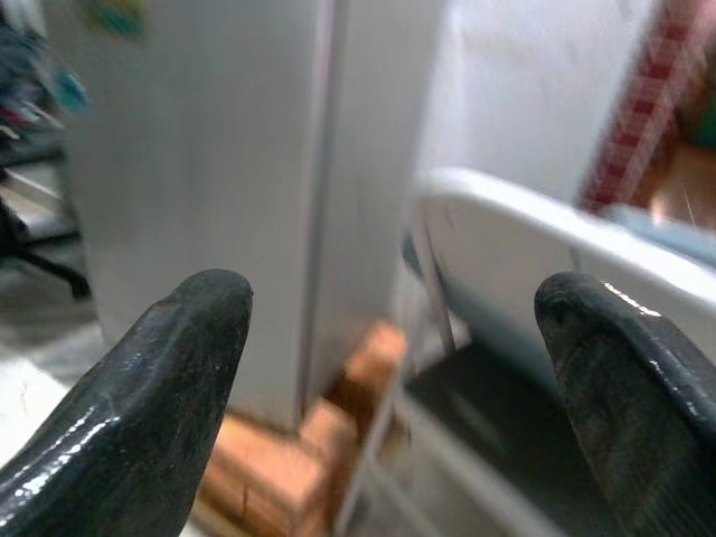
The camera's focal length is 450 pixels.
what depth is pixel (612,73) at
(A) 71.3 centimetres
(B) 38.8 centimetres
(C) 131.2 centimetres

A

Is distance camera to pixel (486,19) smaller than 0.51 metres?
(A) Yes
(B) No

B

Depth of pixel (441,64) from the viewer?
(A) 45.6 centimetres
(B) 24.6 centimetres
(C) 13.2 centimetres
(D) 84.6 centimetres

D

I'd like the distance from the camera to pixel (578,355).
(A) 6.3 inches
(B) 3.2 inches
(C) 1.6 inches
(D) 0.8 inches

B

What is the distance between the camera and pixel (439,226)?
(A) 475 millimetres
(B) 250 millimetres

A

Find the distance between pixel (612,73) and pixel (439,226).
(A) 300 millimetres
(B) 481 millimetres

B

